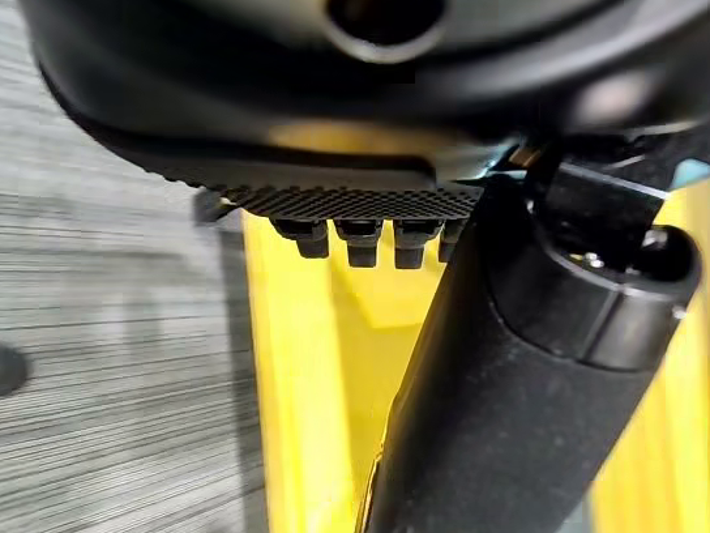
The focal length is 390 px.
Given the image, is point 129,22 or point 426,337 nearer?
point 129,22

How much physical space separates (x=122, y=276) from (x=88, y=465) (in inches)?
9.46

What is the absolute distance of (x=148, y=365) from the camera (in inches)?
22.09

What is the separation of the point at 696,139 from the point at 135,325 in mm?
624

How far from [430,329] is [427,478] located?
0.091ft

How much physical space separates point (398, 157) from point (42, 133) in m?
0.655

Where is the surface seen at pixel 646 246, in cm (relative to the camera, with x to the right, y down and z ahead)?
(4.5, -0.3, 5.8)

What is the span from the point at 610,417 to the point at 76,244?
2.068 feet

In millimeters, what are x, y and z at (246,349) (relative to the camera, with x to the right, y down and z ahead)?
(-173, 133, 642)

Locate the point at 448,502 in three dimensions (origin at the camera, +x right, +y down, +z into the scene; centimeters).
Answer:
(1.7, 4.4, 7.0)

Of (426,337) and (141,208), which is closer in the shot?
(426,337)

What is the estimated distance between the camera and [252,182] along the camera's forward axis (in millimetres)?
73

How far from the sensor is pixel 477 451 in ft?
0.210

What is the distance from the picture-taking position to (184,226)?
62.7 centimetres

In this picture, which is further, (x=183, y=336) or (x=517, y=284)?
(x=183, y=336)

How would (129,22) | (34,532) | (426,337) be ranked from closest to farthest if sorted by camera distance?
(129,22) → (426,337) → (34,532)

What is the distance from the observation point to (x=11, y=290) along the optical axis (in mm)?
501

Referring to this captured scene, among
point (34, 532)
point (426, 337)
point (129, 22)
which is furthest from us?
point (34, 532)

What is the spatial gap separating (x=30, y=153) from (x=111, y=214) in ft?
0.362

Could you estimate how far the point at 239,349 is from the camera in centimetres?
63.6

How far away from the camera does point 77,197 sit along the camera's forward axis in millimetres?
558

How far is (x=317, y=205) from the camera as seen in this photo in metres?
0.089

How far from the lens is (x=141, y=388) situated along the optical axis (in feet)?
1.810
